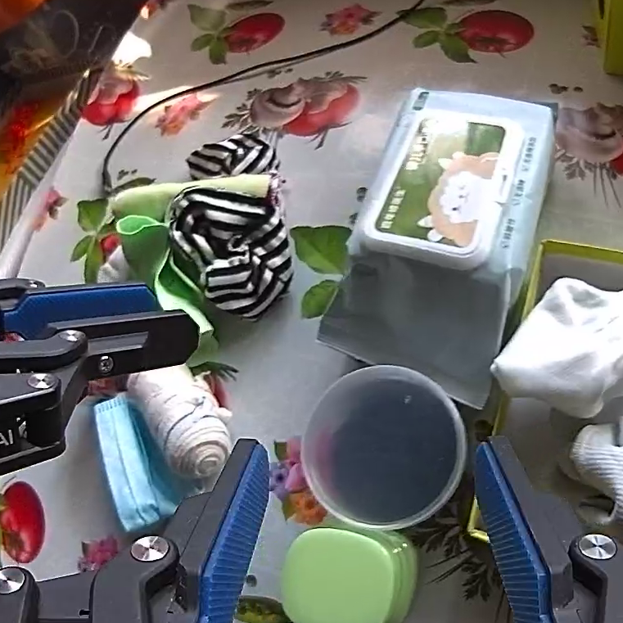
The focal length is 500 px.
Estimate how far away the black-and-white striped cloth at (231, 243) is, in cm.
30.5
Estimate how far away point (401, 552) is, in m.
0.20
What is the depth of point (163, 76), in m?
0.45
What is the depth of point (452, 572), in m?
0.23
